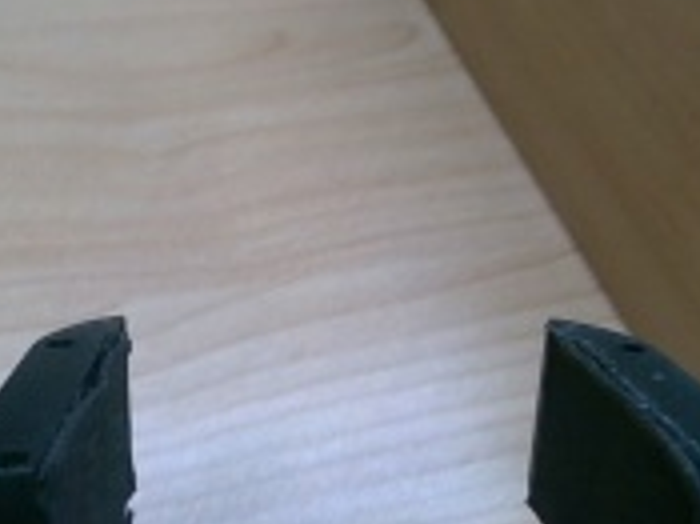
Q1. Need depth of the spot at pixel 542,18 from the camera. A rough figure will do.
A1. Roughly 0.23 meters.

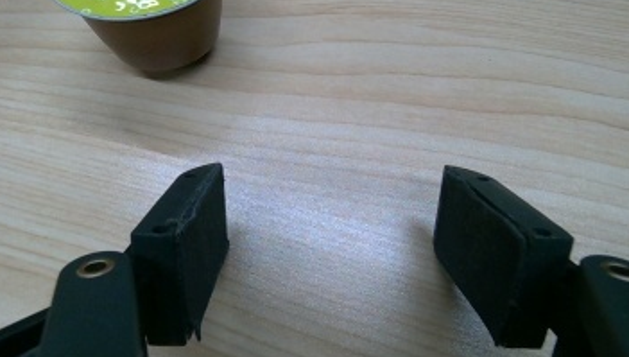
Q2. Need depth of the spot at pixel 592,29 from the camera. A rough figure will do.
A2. Roughly 0.16 meters.

